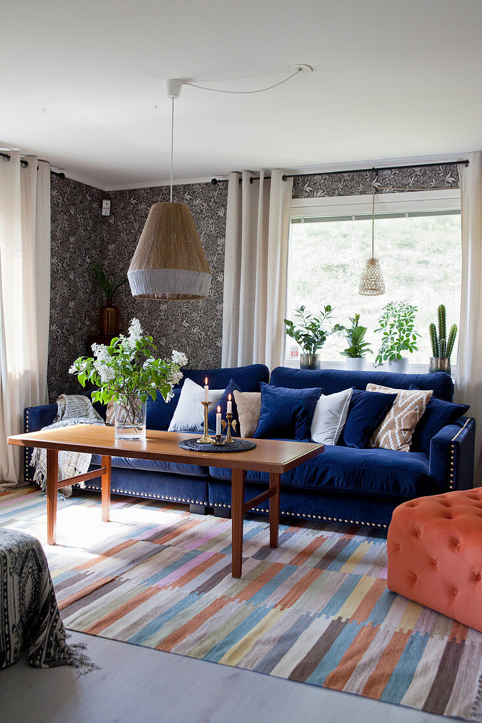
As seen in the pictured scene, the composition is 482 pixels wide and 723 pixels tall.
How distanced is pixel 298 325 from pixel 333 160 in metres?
1.33

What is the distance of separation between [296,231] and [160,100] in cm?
190

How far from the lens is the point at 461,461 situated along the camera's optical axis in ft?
10.9

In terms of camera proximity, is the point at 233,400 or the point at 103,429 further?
the point at 233,400

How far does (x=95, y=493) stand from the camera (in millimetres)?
4434

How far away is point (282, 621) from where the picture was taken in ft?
8.00

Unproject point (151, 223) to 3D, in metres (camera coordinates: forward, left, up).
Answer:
(3.04, 0.45, 0.69)

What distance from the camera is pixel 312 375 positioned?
452 cm

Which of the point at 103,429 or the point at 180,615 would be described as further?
the point at 103,429

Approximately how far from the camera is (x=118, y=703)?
6.11ft

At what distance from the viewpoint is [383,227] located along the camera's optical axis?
4934 millimetres

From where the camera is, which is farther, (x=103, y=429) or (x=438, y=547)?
(x=103, y=429)

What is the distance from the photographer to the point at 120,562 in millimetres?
3016

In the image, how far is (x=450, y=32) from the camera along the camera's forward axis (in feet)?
8.98

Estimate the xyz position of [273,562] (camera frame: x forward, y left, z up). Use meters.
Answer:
(3.09, -0.16, -1.02)

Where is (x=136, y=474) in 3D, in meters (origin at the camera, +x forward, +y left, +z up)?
(4.09, 0.70, -0.76)

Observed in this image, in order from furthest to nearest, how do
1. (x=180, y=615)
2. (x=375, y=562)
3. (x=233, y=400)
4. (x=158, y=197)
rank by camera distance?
(x=158, y=197)
(x=233, y=400)
(x=375, y=562)
(x=180, y=615)

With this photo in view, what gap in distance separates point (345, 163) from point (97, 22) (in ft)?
8.69

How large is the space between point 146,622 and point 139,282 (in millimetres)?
1560

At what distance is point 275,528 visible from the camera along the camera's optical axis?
329 cm

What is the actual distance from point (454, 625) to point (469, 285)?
2740 millimetres

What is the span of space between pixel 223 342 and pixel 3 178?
83.8 inches

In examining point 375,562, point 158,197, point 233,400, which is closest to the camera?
point 375,562
